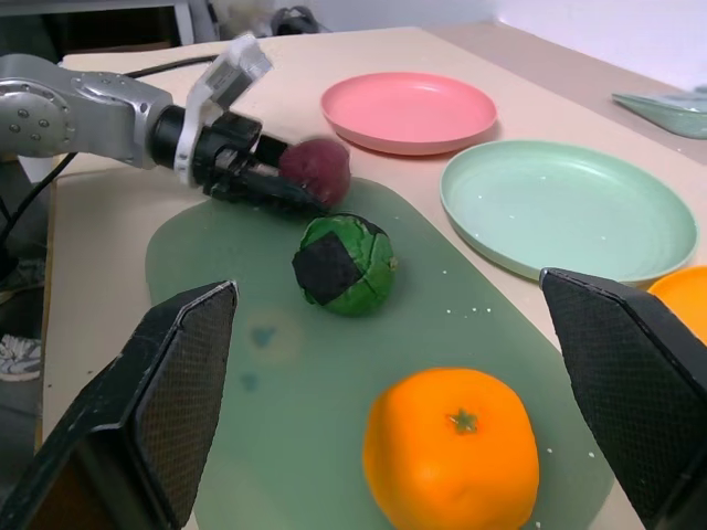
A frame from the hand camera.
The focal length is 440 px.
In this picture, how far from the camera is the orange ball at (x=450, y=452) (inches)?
around 6.0 in

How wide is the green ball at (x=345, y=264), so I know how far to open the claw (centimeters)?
around 5.8 cm

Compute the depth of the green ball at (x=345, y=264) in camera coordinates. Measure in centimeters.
around 24.0 cm

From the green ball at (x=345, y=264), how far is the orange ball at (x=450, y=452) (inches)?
around 4.6 in

